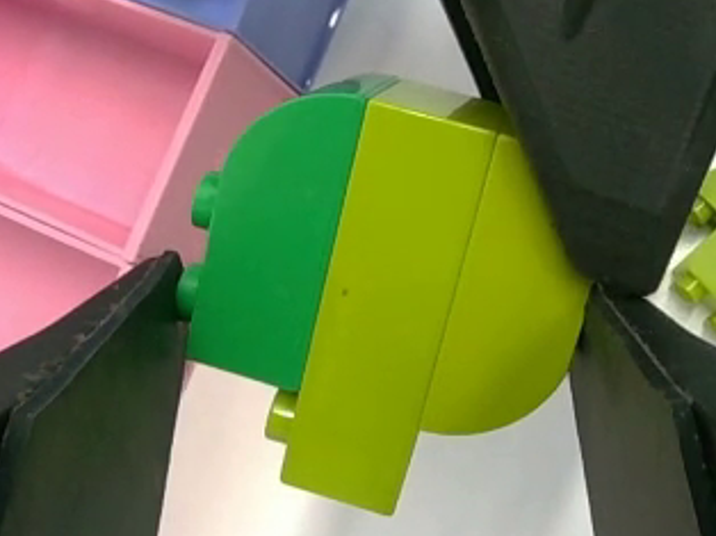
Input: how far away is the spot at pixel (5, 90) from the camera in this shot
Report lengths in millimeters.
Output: Looks like 365mm.
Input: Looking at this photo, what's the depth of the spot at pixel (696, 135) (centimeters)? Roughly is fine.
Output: 11cm or so.
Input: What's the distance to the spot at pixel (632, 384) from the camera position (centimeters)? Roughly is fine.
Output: Approximately 10cm.
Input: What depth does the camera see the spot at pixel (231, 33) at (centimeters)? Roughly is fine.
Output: Around 26cm.
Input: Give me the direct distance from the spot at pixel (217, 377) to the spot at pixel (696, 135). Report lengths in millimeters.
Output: It's about 249mm.
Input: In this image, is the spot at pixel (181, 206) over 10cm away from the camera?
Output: yes
